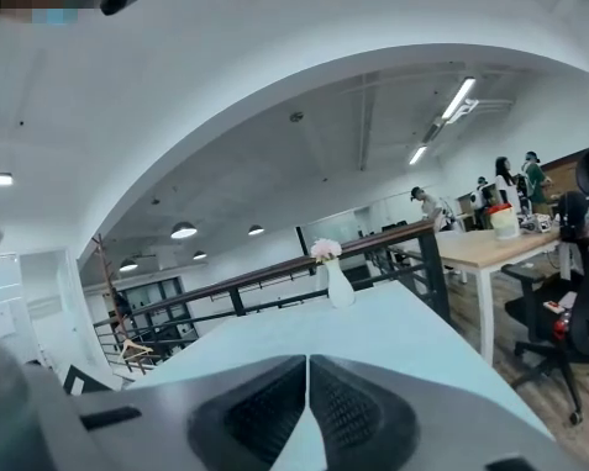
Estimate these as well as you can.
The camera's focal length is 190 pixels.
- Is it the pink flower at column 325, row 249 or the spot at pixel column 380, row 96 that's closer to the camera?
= pink flower at column 325, row 249
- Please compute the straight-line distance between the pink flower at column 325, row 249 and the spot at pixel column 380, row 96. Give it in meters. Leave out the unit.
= 3.86
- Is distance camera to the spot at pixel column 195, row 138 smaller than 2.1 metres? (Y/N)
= Y
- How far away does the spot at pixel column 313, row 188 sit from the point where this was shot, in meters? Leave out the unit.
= 5.89
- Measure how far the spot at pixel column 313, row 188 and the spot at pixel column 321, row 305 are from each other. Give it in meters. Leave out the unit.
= 5.41
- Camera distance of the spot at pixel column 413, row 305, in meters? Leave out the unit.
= 0.50
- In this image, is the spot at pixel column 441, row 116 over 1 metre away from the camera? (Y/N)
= Y
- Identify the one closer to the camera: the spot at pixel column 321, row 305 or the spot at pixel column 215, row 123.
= spot at pixel column 321, row 305
